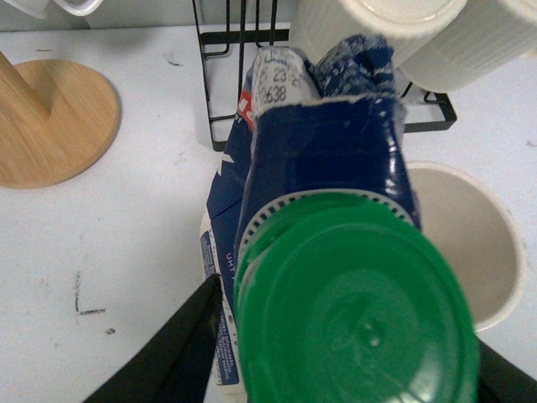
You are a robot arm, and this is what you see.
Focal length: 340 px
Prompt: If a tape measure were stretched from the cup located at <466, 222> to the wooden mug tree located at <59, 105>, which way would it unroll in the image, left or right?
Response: left

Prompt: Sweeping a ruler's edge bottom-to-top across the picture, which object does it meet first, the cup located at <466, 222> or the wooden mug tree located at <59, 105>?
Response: the cup

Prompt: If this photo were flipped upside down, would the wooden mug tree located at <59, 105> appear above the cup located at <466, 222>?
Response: no

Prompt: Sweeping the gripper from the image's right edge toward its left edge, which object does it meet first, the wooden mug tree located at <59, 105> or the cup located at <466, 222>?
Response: the cup

